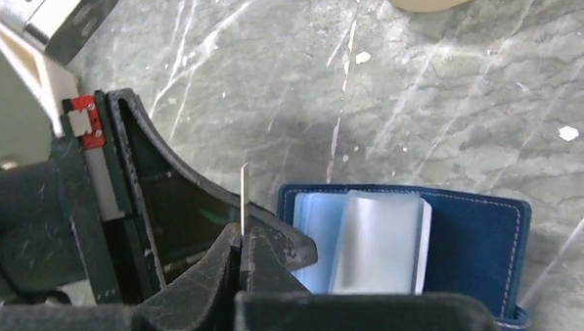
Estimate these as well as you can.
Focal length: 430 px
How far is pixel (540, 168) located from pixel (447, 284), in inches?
2.8
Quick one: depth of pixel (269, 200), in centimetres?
29.1
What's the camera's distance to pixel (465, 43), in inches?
9.1
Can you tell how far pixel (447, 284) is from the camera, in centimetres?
21.7
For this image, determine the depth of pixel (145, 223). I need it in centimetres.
17.0
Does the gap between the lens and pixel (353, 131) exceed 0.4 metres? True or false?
False
